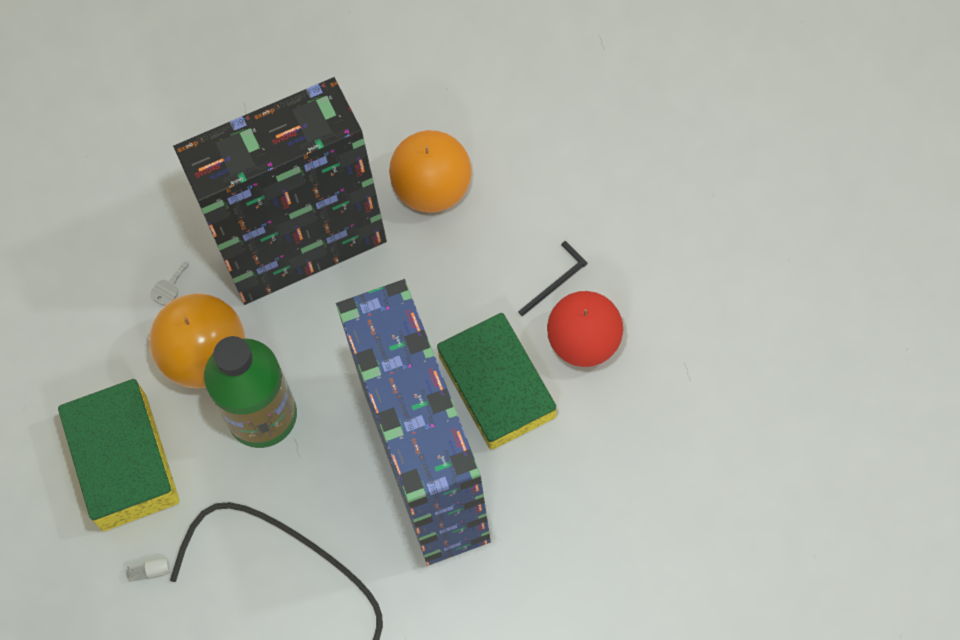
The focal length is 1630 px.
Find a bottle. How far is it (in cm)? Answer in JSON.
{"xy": [250, 391], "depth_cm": 133.7}
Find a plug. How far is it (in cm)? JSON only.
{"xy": [149, 568], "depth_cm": 138.4}
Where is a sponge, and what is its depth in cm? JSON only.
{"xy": [118, 455], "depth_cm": 139.8}
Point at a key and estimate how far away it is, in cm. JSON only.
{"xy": [167, 287], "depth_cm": 150.0}
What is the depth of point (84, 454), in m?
1.40
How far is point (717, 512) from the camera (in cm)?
139.5
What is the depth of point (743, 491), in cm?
140.1
